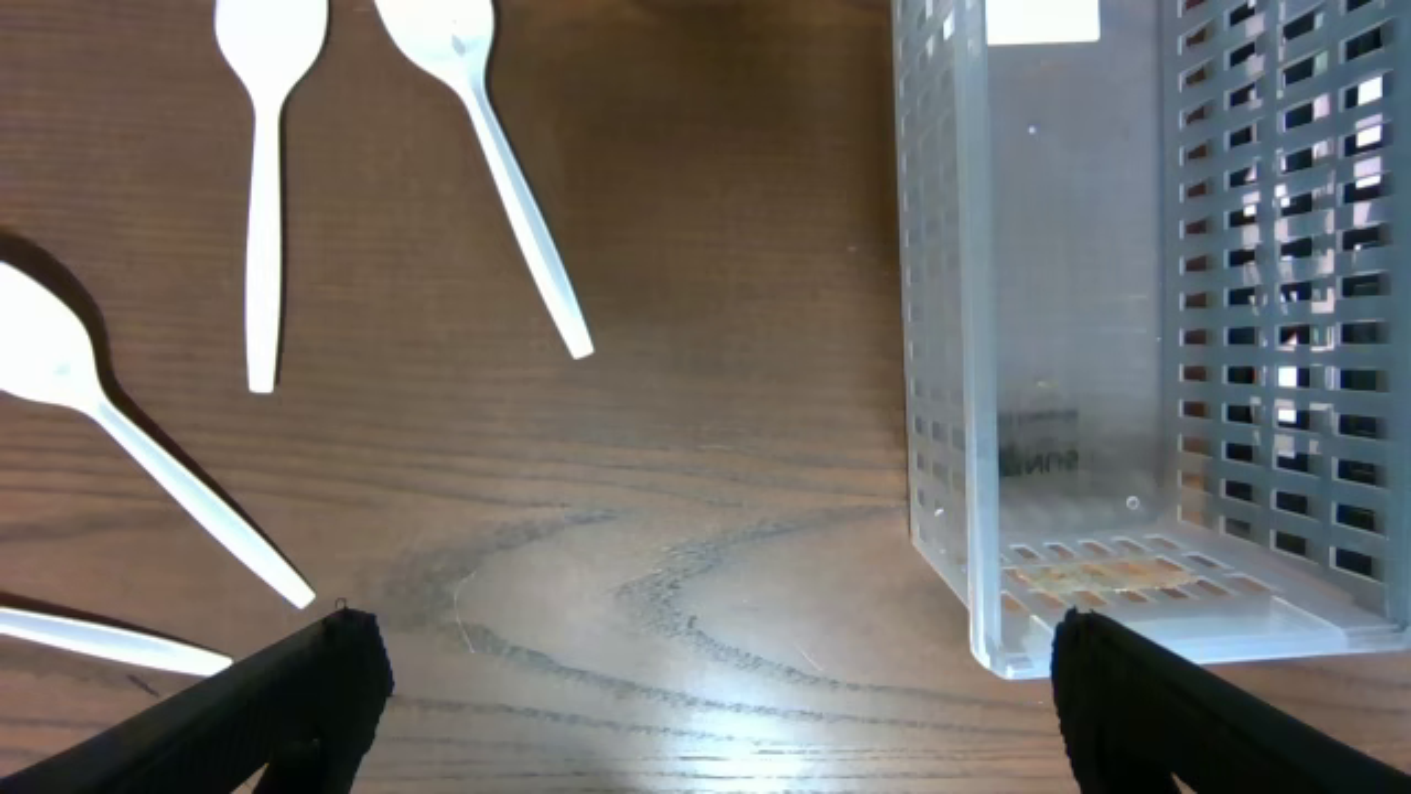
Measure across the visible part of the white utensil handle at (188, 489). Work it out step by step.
Real size ≈ 10.2 cm
Opposite edges: (102, 407), (308, 603)
Size in pixels = sqrt((308 - 102)^2 + (603 - 407)^2) = 284 px
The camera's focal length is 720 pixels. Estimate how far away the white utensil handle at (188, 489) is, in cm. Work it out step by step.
Depth = focal length * real size / size in pixels = 720 * 10.2 / 284 = 25.9 cm
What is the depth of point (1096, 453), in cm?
28.5
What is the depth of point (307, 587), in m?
0.268
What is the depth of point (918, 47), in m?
0.250
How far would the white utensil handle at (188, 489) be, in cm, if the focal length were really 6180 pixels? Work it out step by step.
Depth = focal length * real size / size in pixels = 6180 * 10.2 / 284 = 222.0 cm
